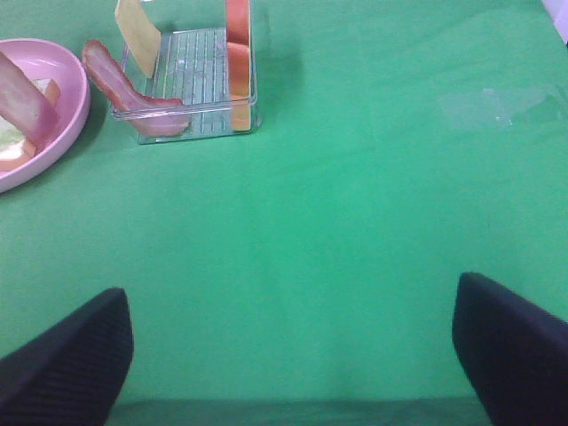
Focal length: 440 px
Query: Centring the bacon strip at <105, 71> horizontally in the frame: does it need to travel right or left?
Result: right
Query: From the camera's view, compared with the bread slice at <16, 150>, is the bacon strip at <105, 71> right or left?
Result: right
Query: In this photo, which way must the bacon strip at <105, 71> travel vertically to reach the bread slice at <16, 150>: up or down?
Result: down
